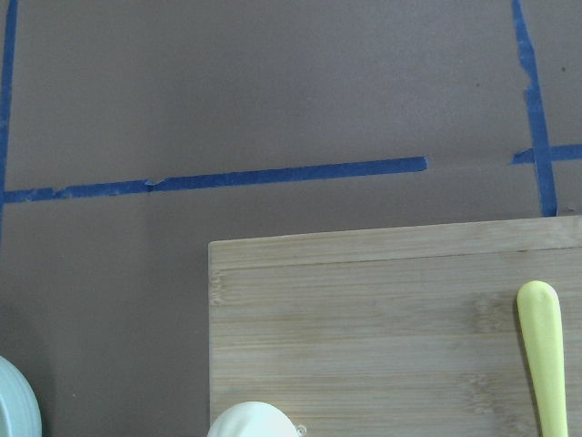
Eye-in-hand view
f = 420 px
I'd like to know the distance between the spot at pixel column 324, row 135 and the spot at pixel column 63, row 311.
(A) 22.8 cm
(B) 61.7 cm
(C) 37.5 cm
A
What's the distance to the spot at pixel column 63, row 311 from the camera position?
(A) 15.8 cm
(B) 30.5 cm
B
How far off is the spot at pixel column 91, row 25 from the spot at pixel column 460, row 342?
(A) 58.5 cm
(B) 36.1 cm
B
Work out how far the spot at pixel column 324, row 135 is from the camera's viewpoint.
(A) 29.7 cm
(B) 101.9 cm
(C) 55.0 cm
A
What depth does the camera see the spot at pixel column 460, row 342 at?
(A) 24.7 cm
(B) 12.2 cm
A
